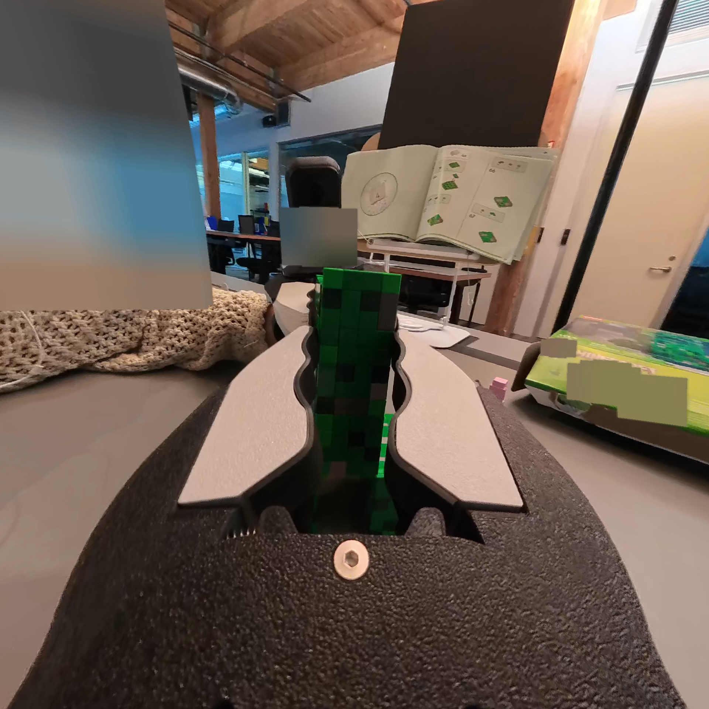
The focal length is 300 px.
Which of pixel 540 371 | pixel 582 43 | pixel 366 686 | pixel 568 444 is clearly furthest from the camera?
pixel 582 43

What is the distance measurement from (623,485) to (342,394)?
26.5 centimetres

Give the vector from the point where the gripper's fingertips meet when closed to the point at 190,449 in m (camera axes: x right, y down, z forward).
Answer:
(-0.040, 0.033, -0.071)

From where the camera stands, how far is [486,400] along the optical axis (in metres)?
0.088

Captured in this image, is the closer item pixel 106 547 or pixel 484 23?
pixel 106 547

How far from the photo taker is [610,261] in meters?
2.976

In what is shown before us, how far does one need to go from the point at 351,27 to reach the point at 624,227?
4.100 m

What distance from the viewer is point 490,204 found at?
1.644ft

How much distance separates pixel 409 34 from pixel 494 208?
0.396 metres

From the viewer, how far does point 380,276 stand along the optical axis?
12.1cm

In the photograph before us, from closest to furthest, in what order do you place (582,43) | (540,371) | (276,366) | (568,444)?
(276,366)
(568,444)
(540,371)
(582,43)

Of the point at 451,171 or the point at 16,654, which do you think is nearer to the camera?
the point at 16,654

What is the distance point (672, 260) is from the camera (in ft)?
8.934

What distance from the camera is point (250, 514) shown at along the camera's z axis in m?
0.063

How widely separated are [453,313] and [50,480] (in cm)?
223.4

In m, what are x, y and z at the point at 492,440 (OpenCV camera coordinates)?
(0.035, 0.022, 0.075)

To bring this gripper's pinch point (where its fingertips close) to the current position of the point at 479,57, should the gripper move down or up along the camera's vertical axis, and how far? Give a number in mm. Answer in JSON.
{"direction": "up", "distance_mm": 508}

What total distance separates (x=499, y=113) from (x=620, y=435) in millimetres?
535

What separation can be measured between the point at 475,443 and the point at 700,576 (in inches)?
9.01

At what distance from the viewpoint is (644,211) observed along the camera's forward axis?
275.2 cm

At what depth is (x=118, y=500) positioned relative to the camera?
61mm

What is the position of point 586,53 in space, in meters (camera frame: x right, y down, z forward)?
(1.431, -1.852, 1.832)

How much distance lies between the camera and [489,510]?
6.1cm

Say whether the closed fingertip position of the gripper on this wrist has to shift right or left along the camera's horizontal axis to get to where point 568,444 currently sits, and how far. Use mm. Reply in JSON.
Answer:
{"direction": "right", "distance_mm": 210}

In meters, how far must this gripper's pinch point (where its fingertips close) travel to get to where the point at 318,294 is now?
0.027

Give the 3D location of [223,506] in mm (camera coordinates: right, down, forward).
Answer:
(-27, 31, 61)
